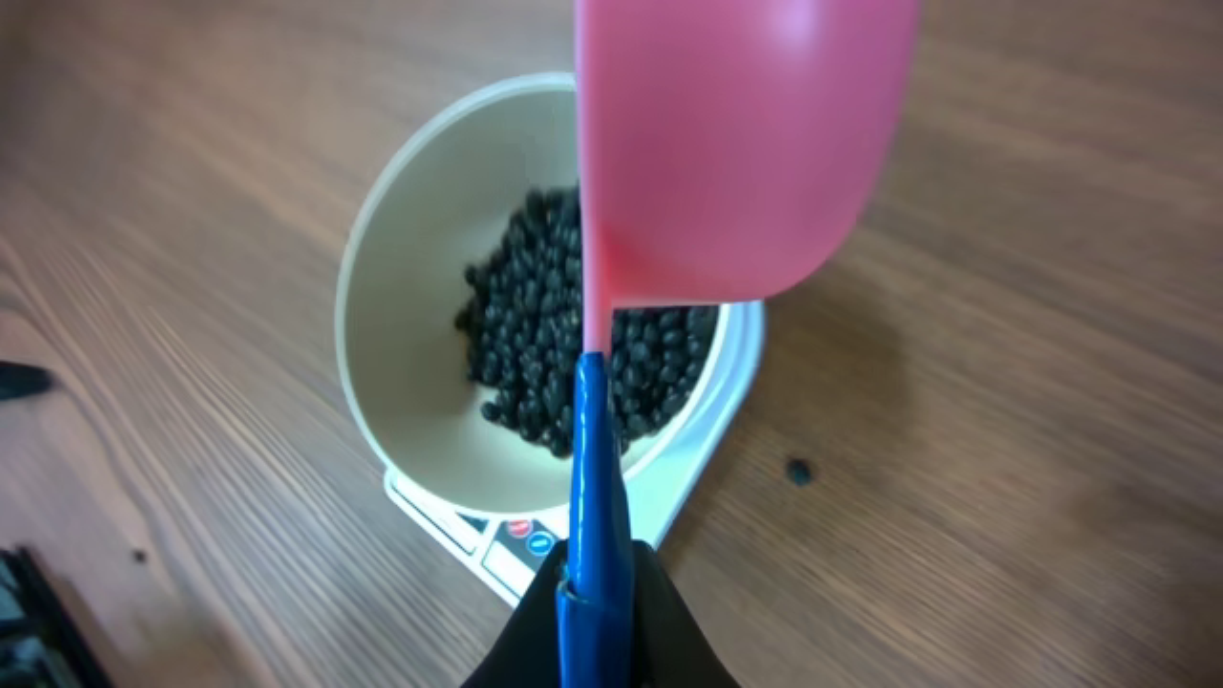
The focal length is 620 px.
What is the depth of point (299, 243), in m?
0.43
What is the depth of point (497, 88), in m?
0.25
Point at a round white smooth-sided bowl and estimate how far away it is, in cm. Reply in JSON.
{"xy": [493, 150], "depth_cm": 27.5}
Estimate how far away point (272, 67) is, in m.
0.48
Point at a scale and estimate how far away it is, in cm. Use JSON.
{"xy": [503, 547], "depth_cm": 31.3}
